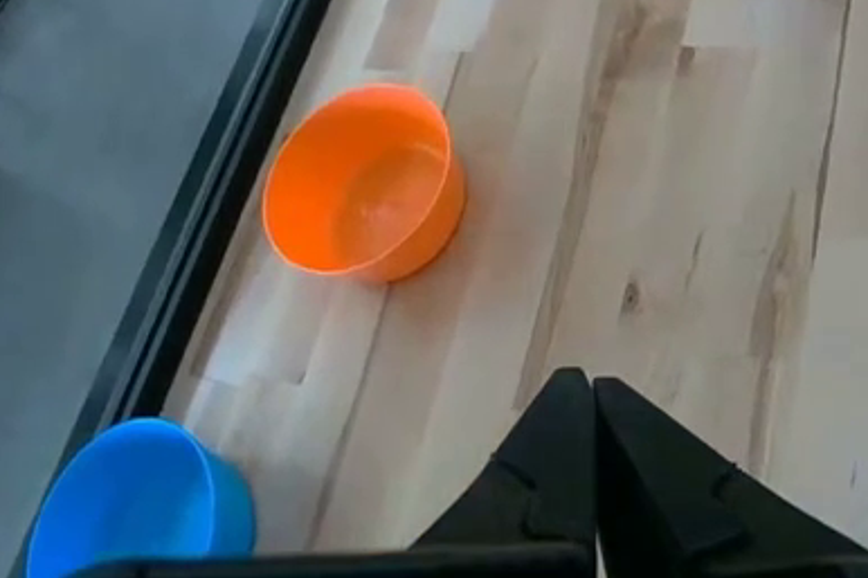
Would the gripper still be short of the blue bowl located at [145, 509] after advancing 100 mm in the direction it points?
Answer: Yep.
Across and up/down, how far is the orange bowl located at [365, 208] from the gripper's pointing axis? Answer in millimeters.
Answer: left: 115 and down: 58
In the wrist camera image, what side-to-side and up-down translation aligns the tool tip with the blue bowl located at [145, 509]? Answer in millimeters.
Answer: left: 233 and down: 210
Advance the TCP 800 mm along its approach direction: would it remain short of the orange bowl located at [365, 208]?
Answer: Nope.
